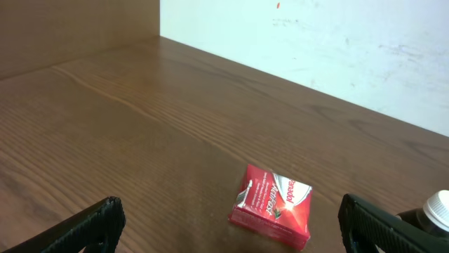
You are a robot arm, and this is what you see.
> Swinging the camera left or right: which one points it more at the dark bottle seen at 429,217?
right
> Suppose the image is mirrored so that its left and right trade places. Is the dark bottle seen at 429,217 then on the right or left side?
left
